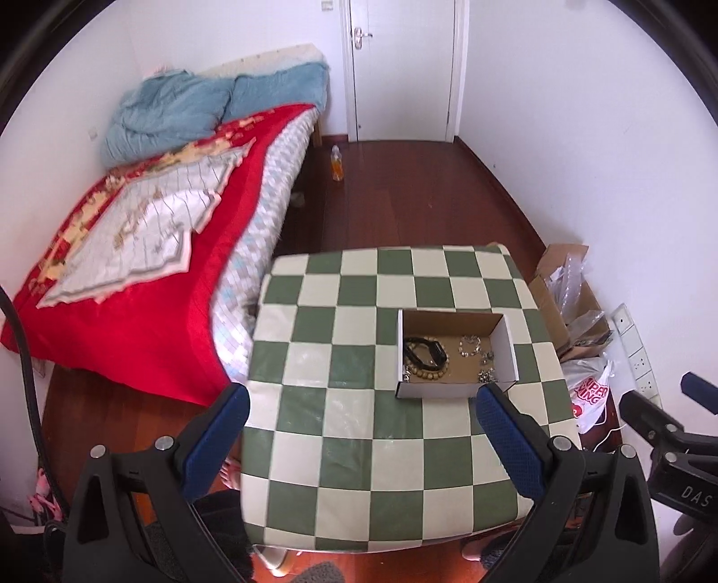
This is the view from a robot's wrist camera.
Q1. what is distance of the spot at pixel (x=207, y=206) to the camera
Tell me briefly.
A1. From the lens, the spot at pixel (x=207, y=206) is about 26.6in away.

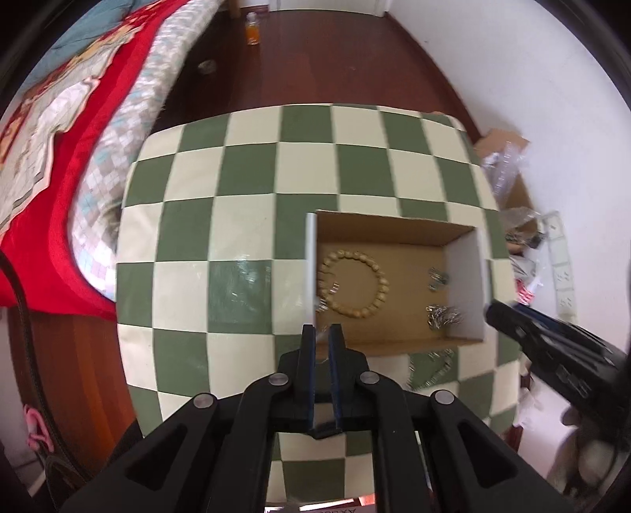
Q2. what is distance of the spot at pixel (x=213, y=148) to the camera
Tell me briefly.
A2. From the lens, the spot at pixel (x=213, y=148) is about 10.8in away.

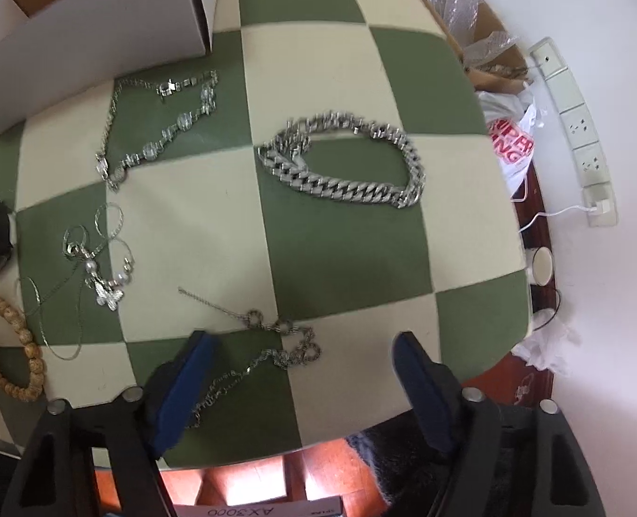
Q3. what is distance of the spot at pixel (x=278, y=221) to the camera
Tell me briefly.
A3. From the lens, the spot at pixel (x=278, y=221) is about 4.7in away.

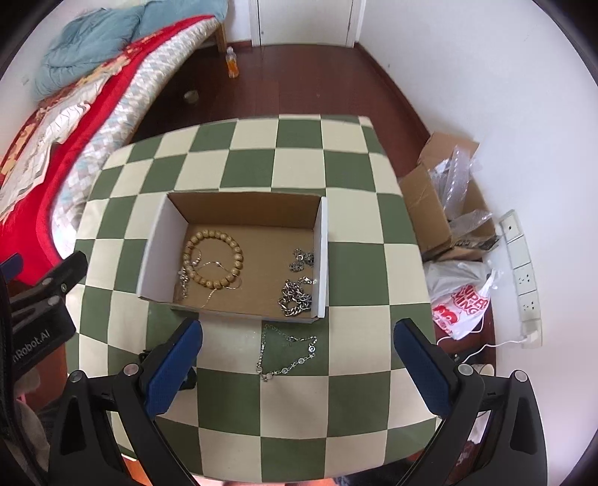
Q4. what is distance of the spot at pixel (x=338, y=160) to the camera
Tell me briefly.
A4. From the lens, the spot at pixel (x=338, y=160) is about 12.8in away.

